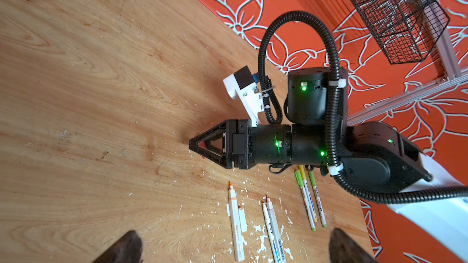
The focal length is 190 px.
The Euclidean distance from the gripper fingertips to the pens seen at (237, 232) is 26.1 cm.
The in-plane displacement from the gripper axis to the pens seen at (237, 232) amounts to 1.3 cm to the right and 20.6 cm down.
